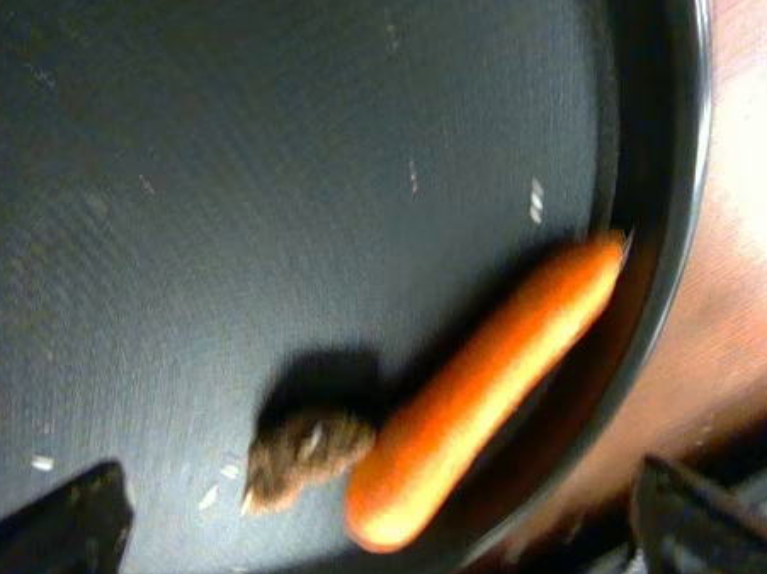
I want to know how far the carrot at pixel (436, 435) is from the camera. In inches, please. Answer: 7 inches
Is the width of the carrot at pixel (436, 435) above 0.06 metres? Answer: No
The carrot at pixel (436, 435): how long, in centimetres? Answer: 13 centimetres
